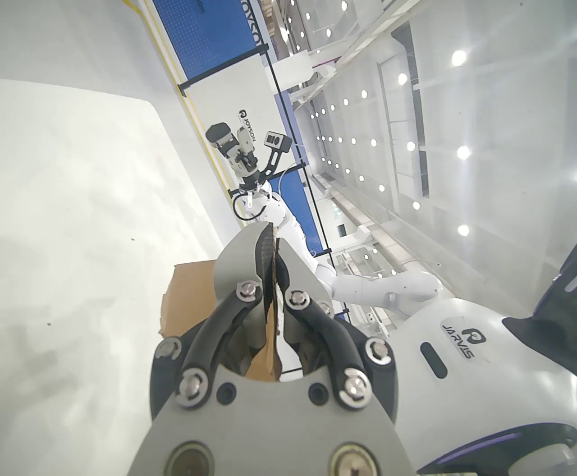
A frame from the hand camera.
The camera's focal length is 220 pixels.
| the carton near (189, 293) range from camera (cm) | 19.2 |
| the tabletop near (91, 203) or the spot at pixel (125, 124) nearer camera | tabletop near (91, 203) |
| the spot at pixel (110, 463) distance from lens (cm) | 21.4 |
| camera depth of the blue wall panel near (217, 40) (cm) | 231.7 |
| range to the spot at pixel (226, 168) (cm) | 307.9 |
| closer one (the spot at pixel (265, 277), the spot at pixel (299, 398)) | spot at pixel (299, 398) |
